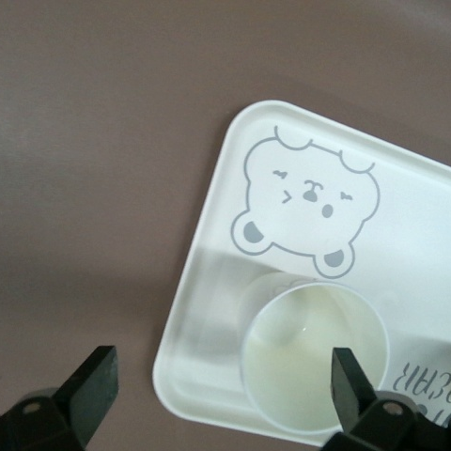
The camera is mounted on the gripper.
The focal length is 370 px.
Please estimate how far the tray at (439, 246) lies ahead of the gripper tips along its pointing axis. [mm] Leave out the unit.
Answer: 114
Please estimate how far the cup at (297, 317) lies ahead of the gripper tips along its pointing axis. [mm] Leave out the unit.
Answer: 90
how much left or right till im lined up with the cup at (297, 317)
[mm]
Answer: 45 to the right
In the wrist view, how should the gripper be shifted to sit in line with the tray in mm?
Answer: 155 to the right, then 40 up
